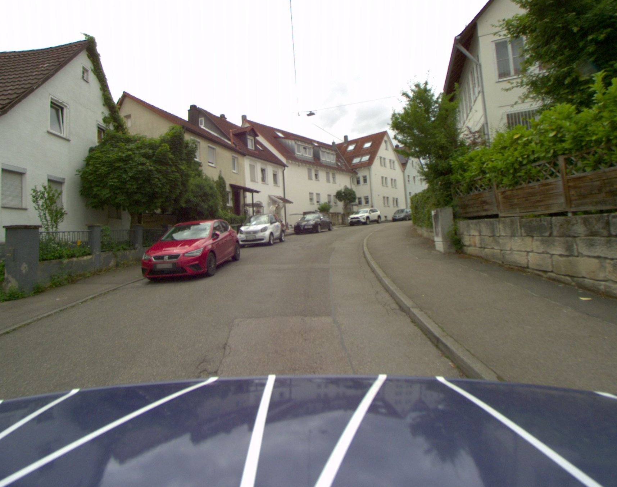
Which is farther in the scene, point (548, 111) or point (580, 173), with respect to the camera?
point (548, 111)

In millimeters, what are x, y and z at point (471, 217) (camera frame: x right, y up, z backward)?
(3867, 653, -8383)

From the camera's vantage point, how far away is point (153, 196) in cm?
1077

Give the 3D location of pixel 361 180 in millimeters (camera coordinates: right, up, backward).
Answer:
(6735, 8478, -43982)

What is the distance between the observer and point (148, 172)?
10280 mm

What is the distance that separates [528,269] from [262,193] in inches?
829

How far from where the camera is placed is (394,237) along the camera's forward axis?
15.0 m

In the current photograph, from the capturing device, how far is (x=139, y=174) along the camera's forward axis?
10248 millimetres

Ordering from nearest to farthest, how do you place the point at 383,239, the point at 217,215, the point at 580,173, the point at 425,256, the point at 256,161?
the point at 580,173
the point at 425,256
the point at 383,239
the point at 217,215
the point at 256,161

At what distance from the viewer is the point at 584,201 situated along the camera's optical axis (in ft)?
17.1

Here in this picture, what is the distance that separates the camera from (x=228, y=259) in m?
9.62

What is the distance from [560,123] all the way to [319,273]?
18.2 feet

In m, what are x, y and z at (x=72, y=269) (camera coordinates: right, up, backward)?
(-6.35, -0.69, -8.21)

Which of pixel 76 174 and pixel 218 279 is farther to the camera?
pixel 76 174

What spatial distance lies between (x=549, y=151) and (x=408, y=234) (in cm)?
973

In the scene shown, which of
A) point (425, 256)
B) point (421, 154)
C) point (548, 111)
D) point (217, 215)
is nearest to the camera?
point (548, 111)

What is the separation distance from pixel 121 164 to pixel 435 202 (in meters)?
9.93

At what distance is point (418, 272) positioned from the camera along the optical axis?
7.54 m

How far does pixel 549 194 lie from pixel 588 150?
113cm

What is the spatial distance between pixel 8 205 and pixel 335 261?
371 inches

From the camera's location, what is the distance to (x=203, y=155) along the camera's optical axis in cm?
1843

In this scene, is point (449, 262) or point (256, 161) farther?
point (256, 161)

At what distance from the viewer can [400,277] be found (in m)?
7.19
